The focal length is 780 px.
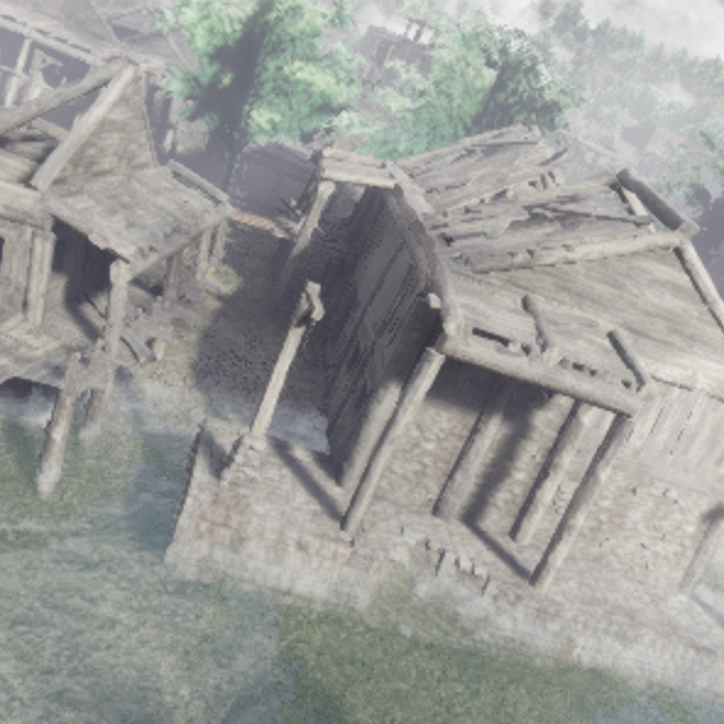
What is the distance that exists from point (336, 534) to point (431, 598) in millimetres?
2928

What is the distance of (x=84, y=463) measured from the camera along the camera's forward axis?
60.1ft

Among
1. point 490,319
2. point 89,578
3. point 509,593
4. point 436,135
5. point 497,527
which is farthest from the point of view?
point 436,135

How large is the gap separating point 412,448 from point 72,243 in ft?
33.8

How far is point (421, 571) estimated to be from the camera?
18.3m

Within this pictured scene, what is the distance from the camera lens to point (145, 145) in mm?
23939

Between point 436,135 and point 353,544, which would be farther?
point 436,135

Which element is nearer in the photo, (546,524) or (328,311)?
(546,524)

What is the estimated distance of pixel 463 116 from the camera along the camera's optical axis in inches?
1447

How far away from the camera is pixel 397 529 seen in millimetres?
18237

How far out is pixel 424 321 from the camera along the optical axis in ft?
58.4

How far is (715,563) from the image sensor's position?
24.5 metres

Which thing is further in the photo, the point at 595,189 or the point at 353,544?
the point at 595,189

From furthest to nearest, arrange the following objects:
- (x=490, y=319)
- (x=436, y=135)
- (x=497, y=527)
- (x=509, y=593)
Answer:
(x=436, y=135), (x=497, y=527), (x=509, y=593), (x=490, y=319)

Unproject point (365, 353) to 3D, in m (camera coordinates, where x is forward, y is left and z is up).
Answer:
(20.77, -0.06, 0.23)

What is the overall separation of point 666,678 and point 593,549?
342cm

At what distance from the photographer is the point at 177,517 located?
1665 cm

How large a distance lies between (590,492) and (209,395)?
11.0 metres

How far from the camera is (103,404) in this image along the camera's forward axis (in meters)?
19.0

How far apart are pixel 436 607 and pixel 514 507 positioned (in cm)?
360

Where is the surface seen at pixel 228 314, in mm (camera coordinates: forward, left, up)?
(27160, 4708, 1677)

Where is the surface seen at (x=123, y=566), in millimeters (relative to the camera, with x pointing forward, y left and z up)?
(15690, 4863, -4143)

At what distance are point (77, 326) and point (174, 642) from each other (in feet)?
29.3
